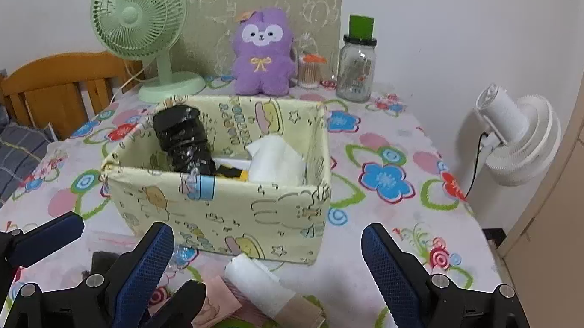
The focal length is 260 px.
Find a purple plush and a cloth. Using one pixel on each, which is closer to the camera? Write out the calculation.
Purple plush: at (263, 67), depth ≈ 53.6 cm
Cloth: at (391, 177), depth ≈ 33.7 cm
Compare the depths: 33.7 < 53.6
Closer to the camera: cloth
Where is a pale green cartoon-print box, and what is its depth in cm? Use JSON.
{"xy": [213, 213], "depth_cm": 20.2}
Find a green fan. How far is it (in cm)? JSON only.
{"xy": [139, 7], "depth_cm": 39.6}
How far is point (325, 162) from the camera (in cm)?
20.3
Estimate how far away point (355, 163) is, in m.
0.362
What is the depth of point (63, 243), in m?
0.121
